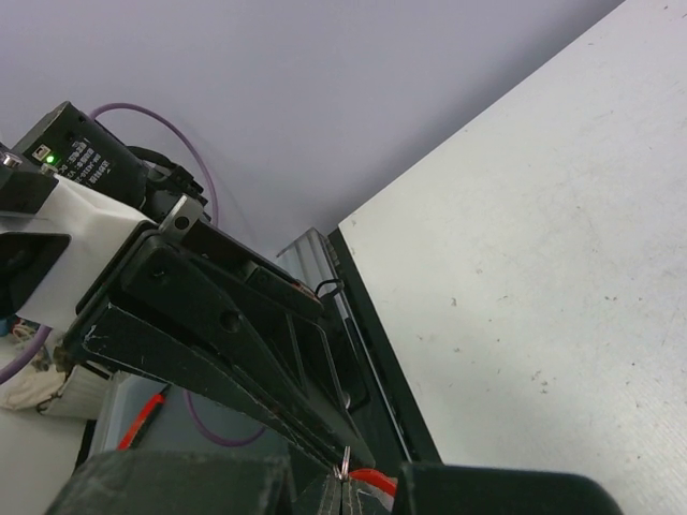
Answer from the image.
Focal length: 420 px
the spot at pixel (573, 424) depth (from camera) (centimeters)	33
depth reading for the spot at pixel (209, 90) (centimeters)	61
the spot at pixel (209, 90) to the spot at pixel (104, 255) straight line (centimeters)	53
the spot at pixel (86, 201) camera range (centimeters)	15
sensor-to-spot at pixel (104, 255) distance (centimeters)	15
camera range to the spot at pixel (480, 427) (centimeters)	38
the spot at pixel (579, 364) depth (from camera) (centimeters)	36
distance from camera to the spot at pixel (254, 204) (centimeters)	73
